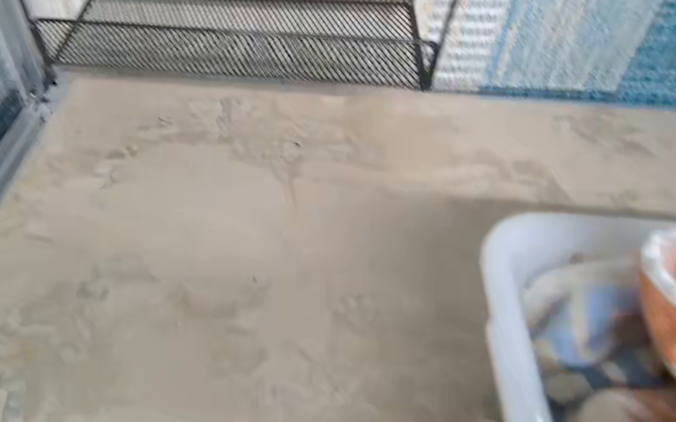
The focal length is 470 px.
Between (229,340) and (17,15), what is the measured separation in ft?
1.318

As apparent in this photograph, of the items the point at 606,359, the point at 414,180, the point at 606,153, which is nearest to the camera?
the point at 606,359

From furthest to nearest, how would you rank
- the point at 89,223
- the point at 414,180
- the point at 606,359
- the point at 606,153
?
the point at 606,153
the point at 414,180
the point at 89,223
the point at 606,359

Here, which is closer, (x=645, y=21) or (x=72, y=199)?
(x=72, y=199)

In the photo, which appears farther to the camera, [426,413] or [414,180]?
[414,180]

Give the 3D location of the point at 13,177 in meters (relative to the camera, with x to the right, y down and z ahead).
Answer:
(-0.296, -0.026, 0.383)

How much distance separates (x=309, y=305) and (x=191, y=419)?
0.340ft

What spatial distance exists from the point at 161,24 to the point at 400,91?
258 millimetres

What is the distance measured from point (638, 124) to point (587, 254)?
0.302 m

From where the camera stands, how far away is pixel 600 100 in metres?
0.564

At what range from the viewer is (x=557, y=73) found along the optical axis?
21.23 inches

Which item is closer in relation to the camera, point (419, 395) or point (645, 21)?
point (419, 395)

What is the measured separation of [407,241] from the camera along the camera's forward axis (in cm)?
39.5

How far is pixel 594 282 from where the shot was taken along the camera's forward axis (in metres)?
0.262

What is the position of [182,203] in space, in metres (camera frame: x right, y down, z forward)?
(-0.132, -0.005, 0.387)

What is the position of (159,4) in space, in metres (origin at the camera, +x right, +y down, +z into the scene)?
(-0.180, -0.196, 0.436)

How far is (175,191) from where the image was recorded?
1.293 feet

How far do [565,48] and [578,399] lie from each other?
1.210 ft

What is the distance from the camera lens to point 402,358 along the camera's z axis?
1.107ft

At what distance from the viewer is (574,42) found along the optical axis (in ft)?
1.693

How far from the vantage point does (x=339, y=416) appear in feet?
1.015

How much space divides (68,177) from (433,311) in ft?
1.036

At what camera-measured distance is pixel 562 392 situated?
0.266 metres
